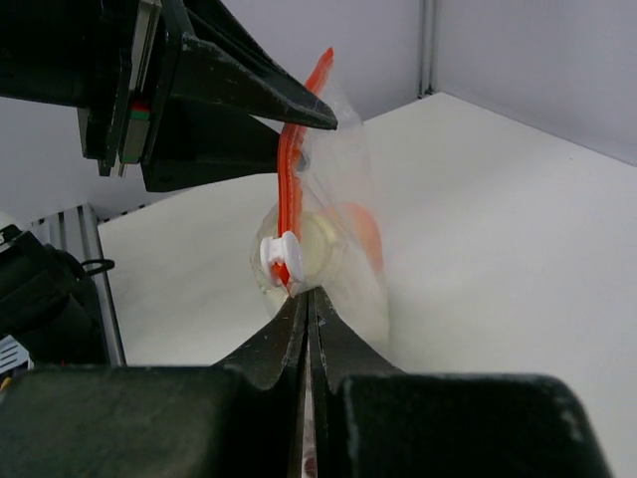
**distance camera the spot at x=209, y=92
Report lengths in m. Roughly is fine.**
The depth is 0.14 m.

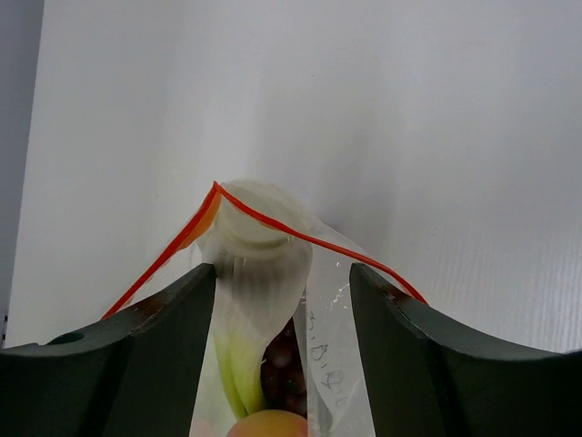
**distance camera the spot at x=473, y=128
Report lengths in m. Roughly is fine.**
The depth is 0.27 m.

